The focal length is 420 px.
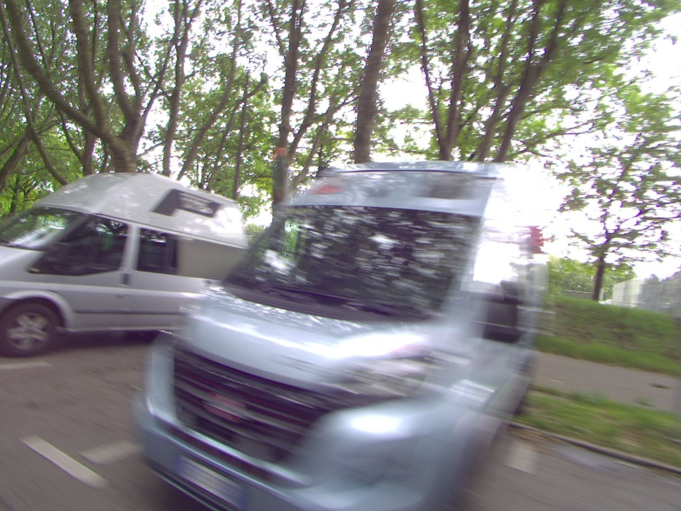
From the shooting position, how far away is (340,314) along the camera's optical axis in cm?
235

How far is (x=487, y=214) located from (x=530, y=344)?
0.92 m

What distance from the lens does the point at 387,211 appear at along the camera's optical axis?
3117 millimetres

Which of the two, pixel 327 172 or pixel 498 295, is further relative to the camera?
pixel 327 172

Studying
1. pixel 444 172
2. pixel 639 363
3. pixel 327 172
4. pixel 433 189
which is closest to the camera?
pixel 433 189

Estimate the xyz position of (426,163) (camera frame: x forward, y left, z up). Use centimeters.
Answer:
(375, -75, 78)

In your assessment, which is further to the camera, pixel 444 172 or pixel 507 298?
pixel 444 172

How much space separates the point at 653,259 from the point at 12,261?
23734 mm

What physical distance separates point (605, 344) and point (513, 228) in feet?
35.0

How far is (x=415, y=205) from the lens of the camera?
3102mm

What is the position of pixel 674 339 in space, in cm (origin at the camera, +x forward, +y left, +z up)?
(1354, -1030, -250)

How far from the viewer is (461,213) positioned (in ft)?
9.64

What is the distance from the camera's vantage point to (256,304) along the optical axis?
2.49 m

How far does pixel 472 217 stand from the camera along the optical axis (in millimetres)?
2842

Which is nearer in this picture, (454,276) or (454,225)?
(454,225)

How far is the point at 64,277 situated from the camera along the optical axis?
521cm

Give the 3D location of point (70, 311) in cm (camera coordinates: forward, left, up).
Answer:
(530, 354, -71)

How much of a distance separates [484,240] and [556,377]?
699cm

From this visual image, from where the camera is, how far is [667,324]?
14.7 metres

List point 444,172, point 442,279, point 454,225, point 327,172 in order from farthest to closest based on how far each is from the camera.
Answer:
point 327,172, point 442,279, point 444,172, point 454,225

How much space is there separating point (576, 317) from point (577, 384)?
8.57 meters

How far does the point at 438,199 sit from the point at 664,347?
13380 millimetres

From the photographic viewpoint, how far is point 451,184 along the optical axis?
10.8 feet
